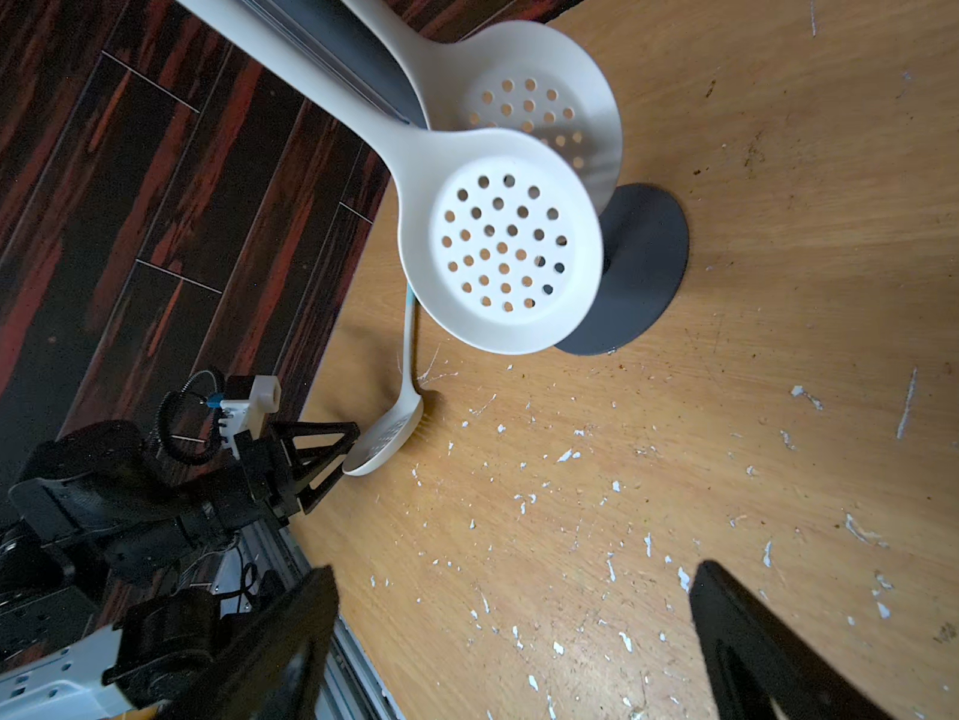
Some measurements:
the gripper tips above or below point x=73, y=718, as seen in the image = above
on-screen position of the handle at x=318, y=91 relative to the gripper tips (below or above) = above
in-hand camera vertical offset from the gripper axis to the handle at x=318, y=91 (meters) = up 0.10
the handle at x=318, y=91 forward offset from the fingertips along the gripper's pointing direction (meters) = 0.13
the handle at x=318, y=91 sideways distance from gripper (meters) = left 0.08
